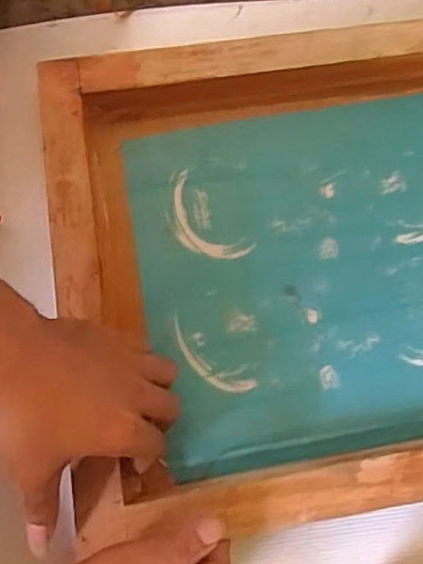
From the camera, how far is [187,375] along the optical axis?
1.672 ft

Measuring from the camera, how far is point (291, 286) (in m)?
0.516

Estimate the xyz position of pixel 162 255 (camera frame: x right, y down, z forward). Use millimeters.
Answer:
(-40, -24, 517)

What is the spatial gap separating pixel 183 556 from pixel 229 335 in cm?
16.5

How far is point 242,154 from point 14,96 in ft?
0.671

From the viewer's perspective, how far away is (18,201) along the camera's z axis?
0.513m

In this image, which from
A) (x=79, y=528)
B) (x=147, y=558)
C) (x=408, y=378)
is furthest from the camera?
(x=408, y=378)

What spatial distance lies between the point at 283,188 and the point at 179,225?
94mm

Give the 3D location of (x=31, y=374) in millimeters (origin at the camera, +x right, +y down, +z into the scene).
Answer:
(-105, 51, 382)

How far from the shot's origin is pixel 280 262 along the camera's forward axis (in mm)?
517

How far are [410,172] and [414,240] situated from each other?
0.059 metres

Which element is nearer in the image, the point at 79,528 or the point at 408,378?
the point at 79,528

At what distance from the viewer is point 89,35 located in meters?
0.538

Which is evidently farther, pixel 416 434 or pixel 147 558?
pixel 416 434

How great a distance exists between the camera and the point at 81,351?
1.345 ft

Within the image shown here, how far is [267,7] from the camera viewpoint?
53.5 cm

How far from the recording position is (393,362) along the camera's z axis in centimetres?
50.8

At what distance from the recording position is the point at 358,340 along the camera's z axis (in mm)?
510

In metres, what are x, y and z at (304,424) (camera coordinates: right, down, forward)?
(0.074, 0.108, 0.505)

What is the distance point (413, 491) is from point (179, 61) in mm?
370

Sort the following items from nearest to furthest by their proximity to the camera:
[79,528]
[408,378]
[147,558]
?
[147,558]
[79,528]
[408,378]

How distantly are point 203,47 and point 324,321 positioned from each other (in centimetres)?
24.7

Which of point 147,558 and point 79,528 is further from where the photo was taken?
point 79,528
